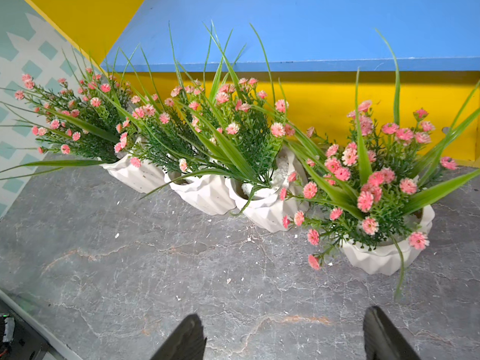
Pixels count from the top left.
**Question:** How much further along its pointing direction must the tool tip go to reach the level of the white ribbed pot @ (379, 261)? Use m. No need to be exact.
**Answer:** 0.12 metres

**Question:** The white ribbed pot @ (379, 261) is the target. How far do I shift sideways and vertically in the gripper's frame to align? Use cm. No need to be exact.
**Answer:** 9 centimetres to the right, then 7 centimetres down

